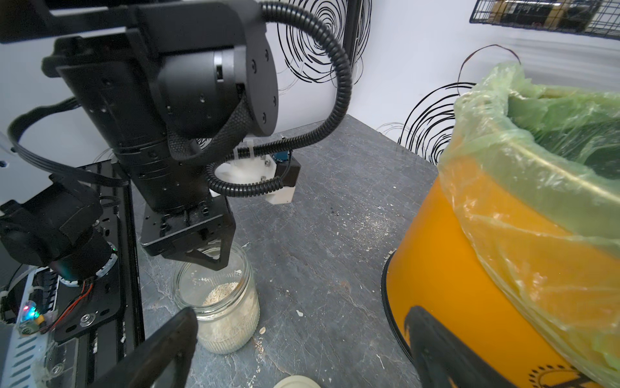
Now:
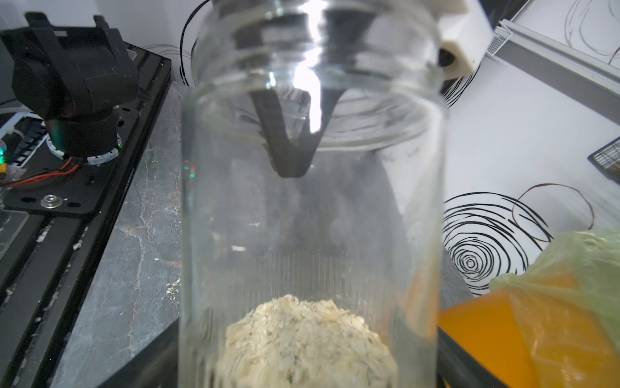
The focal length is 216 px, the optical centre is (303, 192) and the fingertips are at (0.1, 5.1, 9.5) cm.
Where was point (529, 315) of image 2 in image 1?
[446, 181]
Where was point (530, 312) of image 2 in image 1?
[447, 177]
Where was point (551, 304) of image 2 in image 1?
[453, 164]
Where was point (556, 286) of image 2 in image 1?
[454, 148]
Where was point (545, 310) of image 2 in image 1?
[452, 170]
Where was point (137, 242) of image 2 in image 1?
[165, 310]
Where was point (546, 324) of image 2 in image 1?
[454, 180]
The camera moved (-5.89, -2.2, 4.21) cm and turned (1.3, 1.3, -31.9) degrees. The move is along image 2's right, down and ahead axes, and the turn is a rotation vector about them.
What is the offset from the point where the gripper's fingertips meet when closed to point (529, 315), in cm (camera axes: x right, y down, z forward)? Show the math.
Same point in image 1: (446, 181)
Lens distortion: small
With the camera's turn undone = (446, 181) rotated by (-1.3, -1.3, 31.9) degrees = (423, 261)
Disparity in x = 423 - 529 = -106 px
Pixels from centre = 423 - 303 = 120 px
Depth = (focal length × move right - pixels from centre × move ahead) / disparity = (216 × (-5.89) - 120 × 4.21) / (-106) = (-1272.24 - 505.2) / (-106) = -1777.44 / (-106) = 16.8 cm
Right of the camera ≈ 17.6 cm
Down from the camera ≈ 8.9 cm
Offset = (right, down, depth) - fingertips = (17.6, 8.9, 16.8) - (0.1, 5.1, 9.5) = (17.5, 3.8, 7.3) cm
Would closing now pinch that exact spot? no
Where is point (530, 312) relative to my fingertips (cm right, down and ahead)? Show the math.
Same point in image 1: (447, 177)
Lens distortion: small
With the camera's turn undone = (447, 177) rotated by (-1.3, -1.3, 31.9) degrees = (426, 258)
Disparity in x = 426 - 530 = -104 px
Pixels from centre = 426 - 303 = 123 px
Depth = (focal length × move right - pixels from centre × move ahead) / disparity = (216 × (-5.89) - 123 × 4.21) / (-104) = (-1272.24 - 517.83) / (-104) = -1790.07 / (-104) = 17.2 cm
Right of the camera ≈ 18.1 cm
Down from the camera ≈ 8.9 cm
Offset = (right, down, depth) - fingertips = (18.1, 8.9, 17.2) - (0.1, 5.1, 9.5) = (18.0, 3.8, 7.7) cm
Would closing now pinch that exact spot? no
